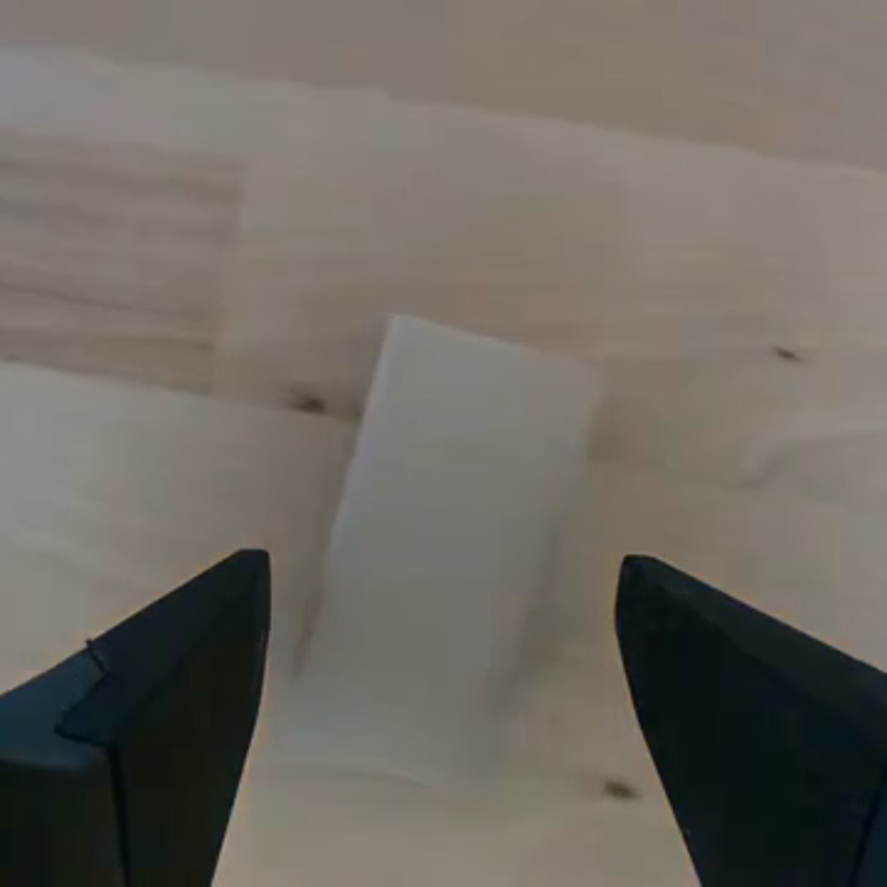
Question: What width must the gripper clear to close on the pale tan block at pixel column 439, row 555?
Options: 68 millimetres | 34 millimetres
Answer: 34 millimetres

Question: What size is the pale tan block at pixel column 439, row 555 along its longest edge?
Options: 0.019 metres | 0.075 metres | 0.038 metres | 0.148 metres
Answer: 0.075 metres

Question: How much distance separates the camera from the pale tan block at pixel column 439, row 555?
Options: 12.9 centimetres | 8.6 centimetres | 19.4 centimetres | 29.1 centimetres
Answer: 12.9 centimetres

